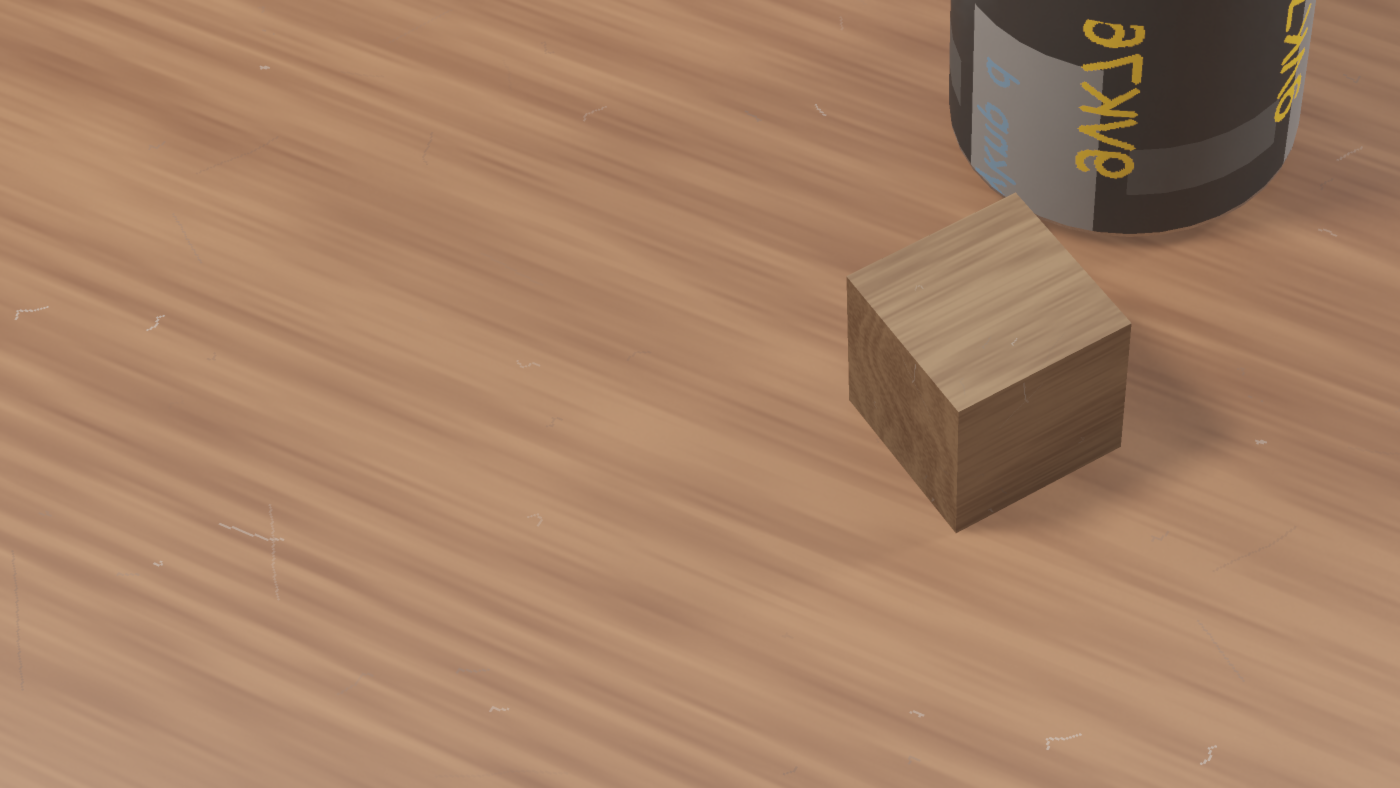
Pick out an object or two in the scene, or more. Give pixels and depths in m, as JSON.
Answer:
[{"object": "block", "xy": [987, 361], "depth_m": 0.624}]

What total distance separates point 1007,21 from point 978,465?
0.292 feet

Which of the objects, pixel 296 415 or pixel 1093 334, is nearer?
pixel 1093 334

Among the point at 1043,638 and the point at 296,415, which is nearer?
the point at 1043,638

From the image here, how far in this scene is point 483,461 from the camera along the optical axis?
0.664m

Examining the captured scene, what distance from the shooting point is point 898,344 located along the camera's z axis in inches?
24.77

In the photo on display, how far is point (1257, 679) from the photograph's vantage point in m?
0.624

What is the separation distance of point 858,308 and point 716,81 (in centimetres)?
10.2

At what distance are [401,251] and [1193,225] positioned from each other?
0.165m

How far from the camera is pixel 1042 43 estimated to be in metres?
0.650

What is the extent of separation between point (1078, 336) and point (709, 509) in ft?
0.269

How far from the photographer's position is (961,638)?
0.633 m

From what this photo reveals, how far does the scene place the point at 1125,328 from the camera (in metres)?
0.628

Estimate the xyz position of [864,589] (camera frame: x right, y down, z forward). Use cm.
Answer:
(3.2, 3.8, 64.1)

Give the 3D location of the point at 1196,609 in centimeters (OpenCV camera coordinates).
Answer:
(9.5, 4.1, 63.4)

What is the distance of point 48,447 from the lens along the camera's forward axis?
0.671 m

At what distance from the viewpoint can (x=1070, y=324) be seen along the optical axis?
24.73 inches
